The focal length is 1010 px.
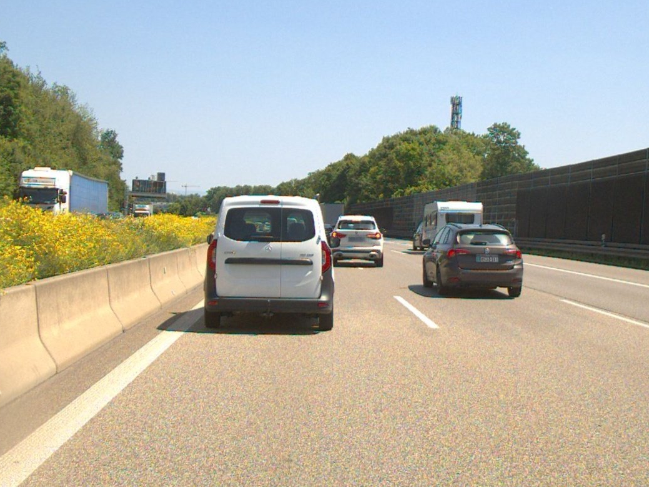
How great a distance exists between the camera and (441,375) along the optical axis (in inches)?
395

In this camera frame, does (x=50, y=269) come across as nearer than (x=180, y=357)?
No

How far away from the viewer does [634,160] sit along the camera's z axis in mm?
46589

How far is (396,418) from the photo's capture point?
7905 millimetres

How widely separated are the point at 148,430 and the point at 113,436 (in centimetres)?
29

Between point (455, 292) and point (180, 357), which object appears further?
point (455, 292)

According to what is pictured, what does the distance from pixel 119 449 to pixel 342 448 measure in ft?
4.85

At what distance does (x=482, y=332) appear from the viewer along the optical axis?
46.1 ft

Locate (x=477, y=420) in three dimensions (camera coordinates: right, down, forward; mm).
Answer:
(1183, 1302, 7848)

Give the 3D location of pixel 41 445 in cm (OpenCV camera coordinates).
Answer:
(-187, 127, 671)

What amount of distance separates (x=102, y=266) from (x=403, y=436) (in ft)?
23.1

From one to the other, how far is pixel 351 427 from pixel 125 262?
304 inches

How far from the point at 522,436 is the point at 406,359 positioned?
12.5 feet

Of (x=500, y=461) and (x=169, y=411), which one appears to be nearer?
(x=500, y=461)

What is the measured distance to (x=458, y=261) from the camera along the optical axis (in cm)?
2021

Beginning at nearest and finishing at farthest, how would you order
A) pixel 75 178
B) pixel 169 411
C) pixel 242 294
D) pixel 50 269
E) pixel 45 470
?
pixel 45 470 < pixel 169 411 < pixel 50 269 < pixel 242 294 < pixel 75 178

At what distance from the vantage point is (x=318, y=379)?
9.67 metres

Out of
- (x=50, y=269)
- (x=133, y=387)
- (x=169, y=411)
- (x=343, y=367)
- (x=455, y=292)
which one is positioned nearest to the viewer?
(x=169, y=411)

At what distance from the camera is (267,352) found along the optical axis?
37.6ft

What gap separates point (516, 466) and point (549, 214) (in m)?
55.4

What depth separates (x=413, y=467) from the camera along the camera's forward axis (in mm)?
6207

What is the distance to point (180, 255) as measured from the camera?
20375 mm

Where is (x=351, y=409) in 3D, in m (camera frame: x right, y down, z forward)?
(0.22, 1.29, 8.23)
